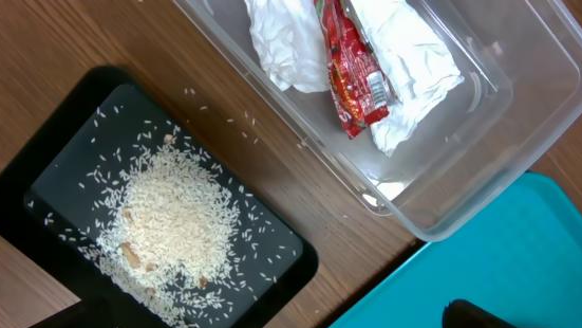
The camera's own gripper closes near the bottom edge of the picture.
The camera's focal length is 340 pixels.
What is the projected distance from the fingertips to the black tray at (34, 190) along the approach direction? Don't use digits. Nine inches.
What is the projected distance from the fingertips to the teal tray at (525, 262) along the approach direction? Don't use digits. Nine inches.
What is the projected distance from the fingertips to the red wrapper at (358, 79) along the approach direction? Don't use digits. Ten inches.
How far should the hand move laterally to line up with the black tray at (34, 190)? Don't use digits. Left ten inches.
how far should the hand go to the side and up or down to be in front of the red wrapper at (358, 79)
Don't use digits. Right three inches, then up one inch.
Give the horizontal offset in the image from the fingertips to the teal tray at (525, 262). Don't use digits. Right eleven inches.
